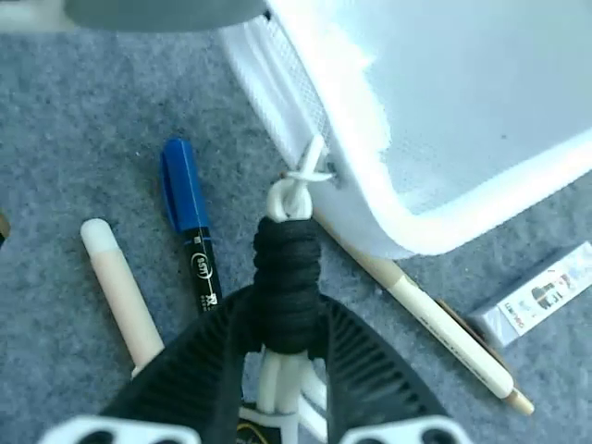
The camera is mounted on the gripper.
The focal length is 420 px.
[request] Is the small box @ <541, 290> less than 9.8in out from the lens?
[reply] yep
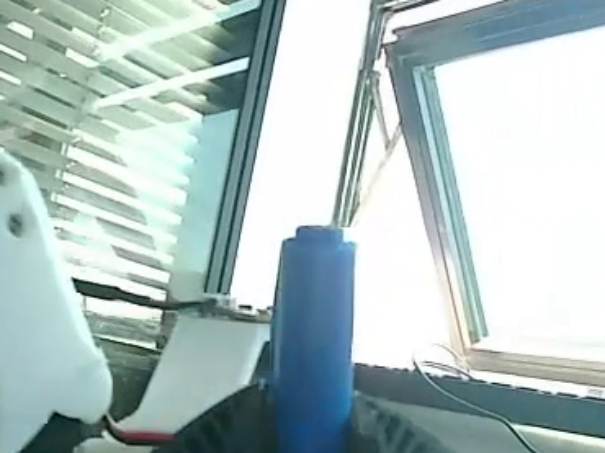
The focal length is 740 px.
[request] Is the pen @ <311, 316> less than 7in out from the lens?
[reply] yep
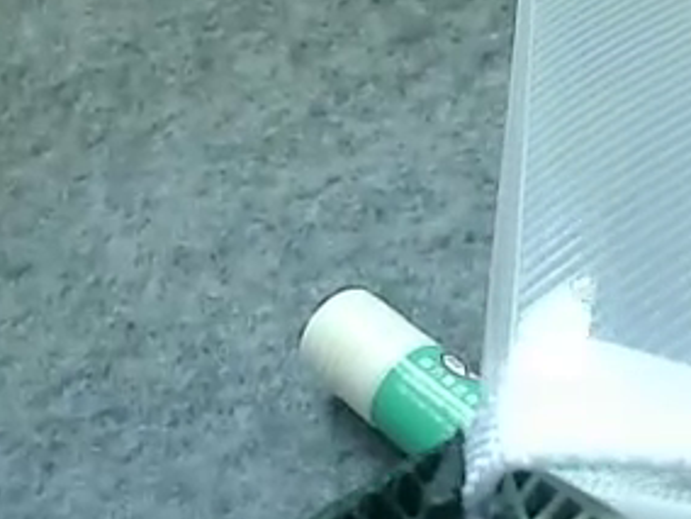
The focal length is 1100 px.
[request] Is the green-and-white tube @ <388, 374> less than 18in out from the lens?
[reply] yep
